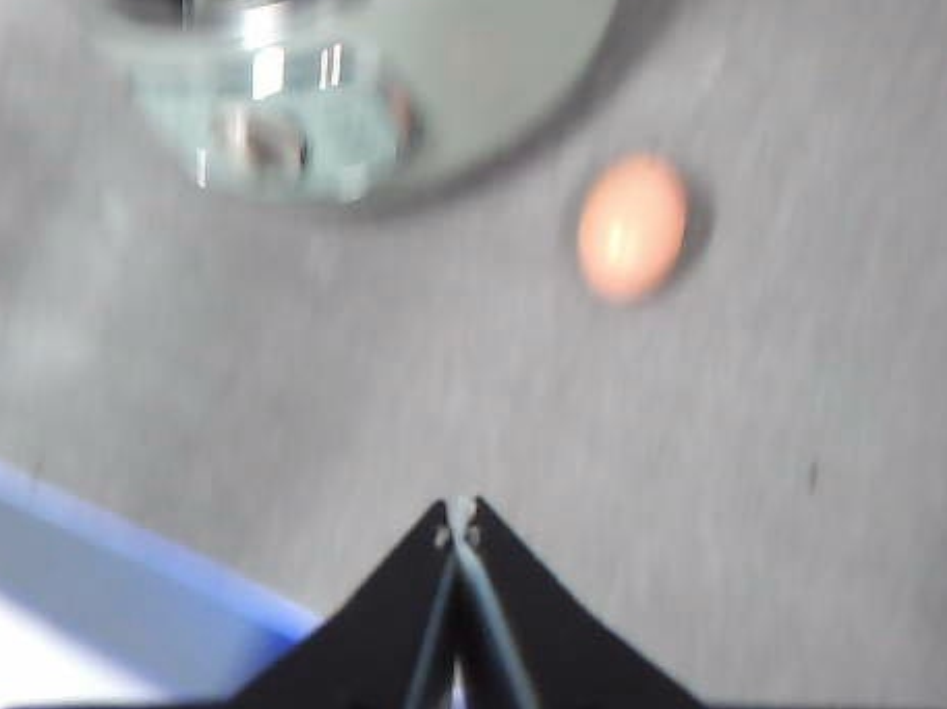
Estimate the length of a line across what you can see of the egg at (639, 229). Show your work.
True size ≈ 4.4 cm
Endpoints: (578, 220), (685, 236)
Size in pixels = sqrt((685 - 578)^2 + (236 - 220)^2) = 108 px
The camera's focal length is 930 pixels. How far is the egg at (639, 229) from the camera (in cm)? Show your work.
Distance from the camera = focal length * true size / size in pixels = 930 * 4.4 / 108 = 37.9 cm
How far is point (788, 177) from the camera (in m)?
0.403
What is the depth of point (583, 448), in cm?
37.9
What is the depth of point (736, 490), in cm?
35.5
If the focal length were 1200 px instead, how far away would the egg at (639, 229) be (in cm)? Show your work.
Distance from the camera = focal length * true size / size in pixels = 1200 * 4.4 / 108 = 48.9 cm
